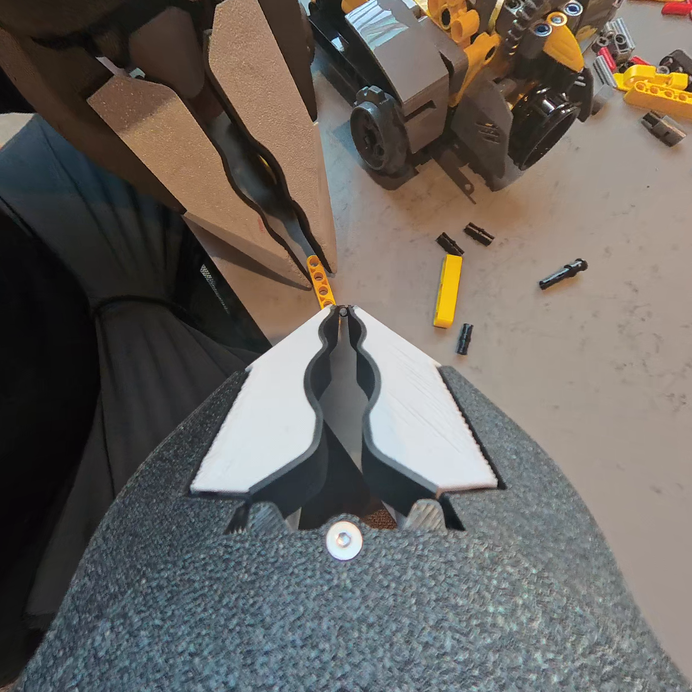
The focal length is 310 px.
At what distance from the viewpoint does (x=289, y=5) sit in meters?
0.10

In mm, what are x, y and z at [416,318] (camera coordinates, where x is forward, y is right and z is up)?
(165, 38, 15)

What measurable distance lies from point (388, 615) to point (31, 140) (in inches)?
18.81

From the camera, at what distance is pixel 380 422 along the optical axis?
79mm

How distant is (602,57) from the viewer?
0.18 meters

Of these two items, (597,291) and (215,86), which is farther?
(597,291)

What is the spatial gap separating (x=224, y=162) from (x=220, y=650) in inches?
5.54

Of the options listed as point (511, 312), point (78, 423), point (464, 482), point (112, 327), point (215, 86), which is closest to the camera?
point (464, 482)

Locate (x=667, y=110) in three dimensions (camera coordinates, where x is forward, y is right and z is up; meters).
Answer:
(0.181, 0.191, 0.139)

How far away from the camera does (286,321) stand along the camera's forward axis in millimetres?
165

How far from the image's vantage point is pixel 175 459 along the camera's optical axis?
6.9 cm

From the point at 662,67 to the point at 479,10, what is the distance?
0.514ft

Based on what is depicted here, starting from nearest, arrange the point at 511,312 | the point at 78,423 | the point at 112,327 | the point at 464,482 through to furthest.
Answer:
1. the point at 464,482
2. the point at 511,312
3. the point at 78,423
4. the point at 112,327

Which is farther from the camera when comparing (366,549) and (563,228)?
(563,228)

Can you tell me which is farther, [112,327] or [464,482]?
[112,327]

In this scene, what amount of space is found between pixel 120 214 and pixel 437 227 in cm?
31.9

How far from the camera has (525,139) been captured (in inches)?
5.67

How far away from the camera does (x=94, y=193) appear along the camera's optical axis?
30.6 centimetres

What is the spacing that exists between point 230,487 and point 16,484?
22.7 cm

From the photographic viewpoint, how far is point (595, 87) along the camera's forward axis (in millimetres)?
186

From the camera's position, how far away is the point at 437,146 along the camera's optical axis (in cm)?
18.1

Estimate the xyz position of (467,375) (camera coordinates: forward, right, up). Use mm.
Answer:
(159, 62, -15)

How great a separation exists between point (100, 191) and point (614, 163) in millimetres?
423
